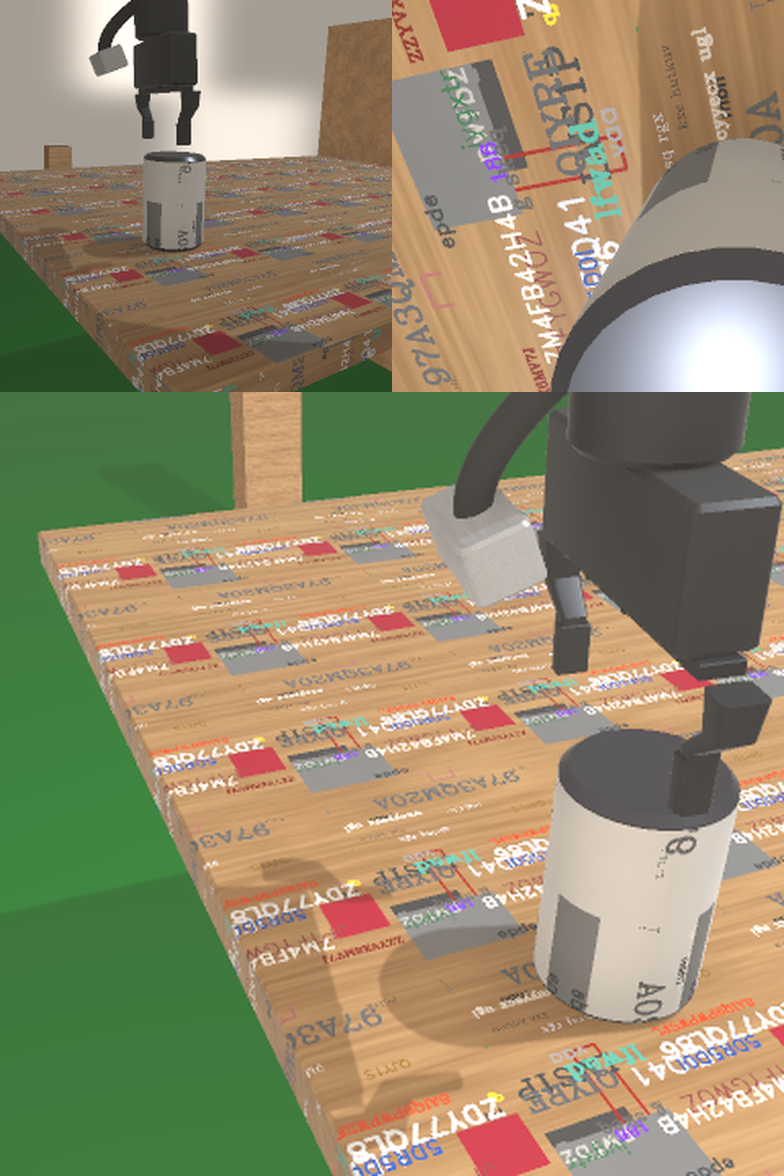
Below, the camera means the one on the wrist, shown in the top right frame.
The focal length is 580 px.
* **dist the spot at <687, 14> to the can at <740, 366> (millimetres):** 126
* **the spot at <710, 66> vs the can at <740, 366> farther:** spot at <710, 66>
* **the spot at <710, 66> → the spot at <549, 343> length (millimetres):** 125
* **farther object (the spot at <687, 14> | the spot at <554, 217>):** spot at <554, 217>
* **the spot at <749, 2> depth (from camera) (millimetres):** 182
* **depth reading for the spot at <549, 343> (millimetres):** 237
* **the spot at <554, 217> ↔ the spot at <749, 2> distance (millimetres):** 100
